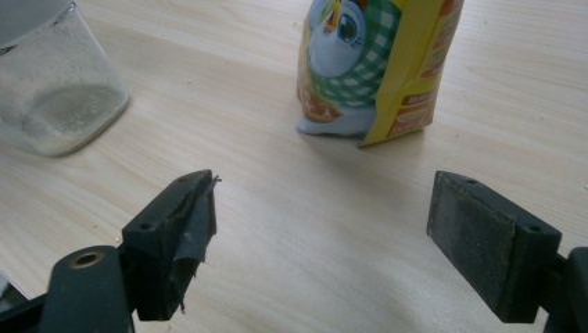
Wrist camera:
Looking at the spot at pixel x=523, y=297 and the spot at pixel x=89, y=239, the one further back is the spot at pixel x=89, y=239.
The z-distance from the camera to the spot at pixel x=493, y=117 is eighteen centimetres.
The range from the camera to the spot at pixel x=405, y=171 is sixteen centimetres.
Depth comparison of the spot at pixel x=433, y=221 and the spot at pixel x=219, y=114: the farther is the spot at pixel x=219, y=114.
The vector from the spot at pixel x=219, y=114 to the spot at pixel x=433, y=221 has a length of fifteen centimetres.
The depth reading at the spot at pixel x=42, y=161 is nineteen centimetres.
